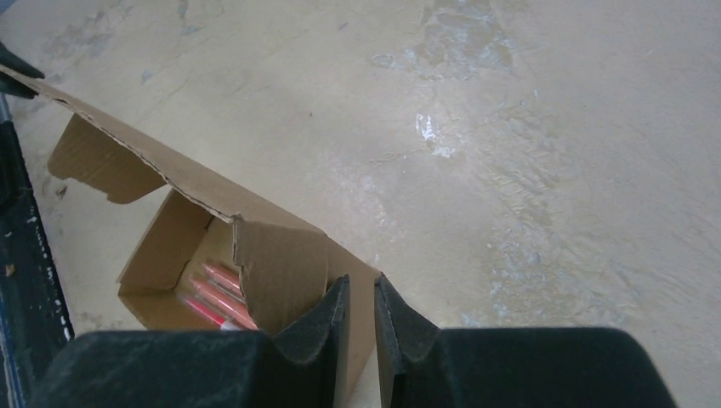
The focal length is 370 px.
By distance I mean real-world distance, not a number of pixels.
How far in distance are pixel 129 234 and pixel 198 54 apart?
0.201 metres

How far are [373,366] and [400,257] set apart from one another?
7.7cm

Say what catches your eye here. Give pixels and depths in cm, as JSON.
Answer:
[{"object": "box wall", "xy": [280, 264], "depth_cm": 11.3}]

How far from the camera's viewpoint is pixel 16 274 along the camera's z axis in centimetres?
37.2

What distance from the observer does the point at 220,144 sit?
1.142 feet

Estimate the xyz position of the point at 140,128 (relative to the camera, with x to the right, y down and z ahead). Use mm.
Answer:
(-240, -84, 388)

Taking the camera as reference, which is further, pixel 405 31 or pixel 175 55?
pixel 175 55

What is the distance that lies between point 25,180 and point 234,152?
10.92 inches

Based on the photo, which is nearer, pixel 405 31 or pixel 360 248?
pixel 360 248

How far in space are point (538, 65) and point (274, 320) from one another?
0.271 meters

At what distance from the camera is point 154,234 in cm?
27.9

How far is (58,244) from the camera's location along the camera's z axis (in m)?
0.373

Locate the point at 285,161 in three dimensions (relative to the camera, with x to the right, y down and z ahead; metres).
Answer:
(-0.071, -0.041, 0.320)

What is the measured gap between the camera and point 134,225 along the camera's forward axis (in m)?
0.350

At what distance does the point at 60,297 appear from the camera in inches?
13.73

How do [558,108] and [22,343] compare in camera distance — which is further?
[22,343]

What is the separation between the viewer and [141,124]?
1.277 ft

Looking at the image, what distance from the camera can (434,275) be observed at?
0.836ft
